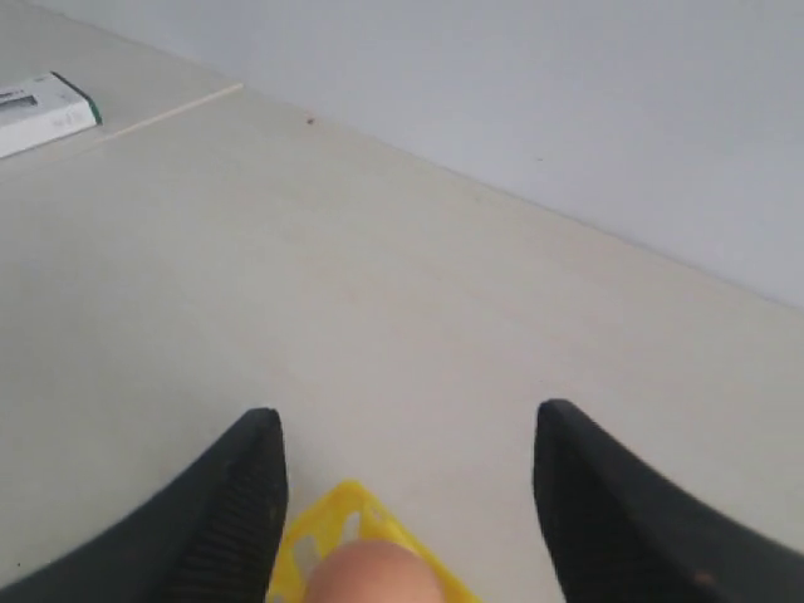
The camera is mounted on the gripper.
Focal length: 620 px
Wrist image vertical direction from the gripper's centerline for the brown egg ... down
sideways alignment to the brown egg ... 11 millimeters left
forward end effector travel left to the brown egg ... 40 millimeters
